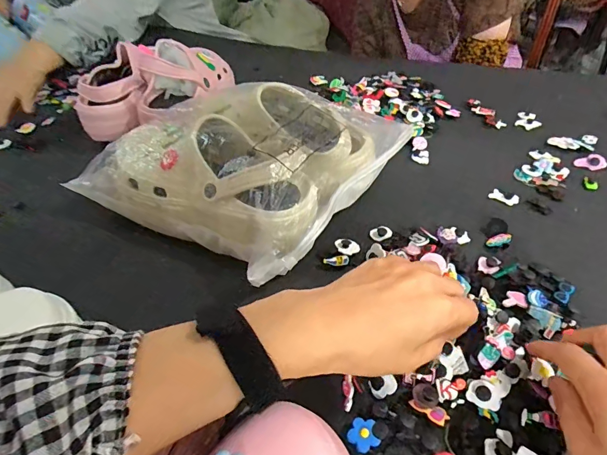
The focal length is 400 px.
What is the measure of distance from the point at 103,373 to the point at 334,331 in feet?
0.389

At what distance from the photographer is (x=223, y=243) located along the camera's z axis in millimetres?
437

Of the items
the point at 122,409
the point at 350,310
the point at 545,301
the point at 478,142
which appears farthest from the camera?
the point at 478,142

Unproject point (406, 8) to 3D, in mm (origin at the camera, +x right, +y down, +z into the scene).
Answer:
(245, -519, 922)

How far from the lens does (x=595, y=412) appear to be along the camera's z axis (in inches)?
8.71

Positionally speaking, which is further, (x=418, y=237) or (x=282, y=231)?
(x=418, y=237)

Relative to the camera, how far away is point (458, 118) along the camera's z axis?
64.1 cm

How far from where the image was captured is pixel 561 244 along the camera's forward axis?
0.431 m

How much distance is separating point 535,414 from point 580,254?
0.715 feet

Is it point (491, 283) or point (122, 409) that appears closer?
point (122, 409)

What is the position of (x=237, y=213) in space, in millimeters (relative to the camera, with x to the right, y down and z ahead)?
(-67, -14, 407)

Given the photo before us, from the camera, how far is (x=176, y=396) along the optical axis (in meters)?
0.204

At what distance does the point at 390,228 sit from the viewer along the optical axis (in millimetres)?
463

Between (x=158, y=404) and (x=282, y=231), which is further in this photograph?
(x=282, y=231)

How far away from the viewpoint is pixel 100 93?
57.7cm

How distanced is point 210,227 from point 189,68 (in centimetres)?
30.8

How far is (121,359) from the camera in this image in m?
0.203

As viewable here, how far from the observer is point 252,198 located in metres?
0.387

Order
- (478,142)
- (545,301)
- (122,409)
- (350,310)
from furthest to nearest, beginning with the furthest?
(478,142) > (545,301) > (350,310) > (122,409)

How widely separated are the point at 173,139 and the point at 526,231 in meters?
0.419

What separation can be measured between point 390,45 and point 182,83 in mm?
617

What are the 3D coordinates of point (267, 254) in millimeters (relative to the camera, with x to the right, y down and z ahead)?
(-35, 26, 389)

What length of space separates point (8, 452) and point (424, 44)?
1.028 m
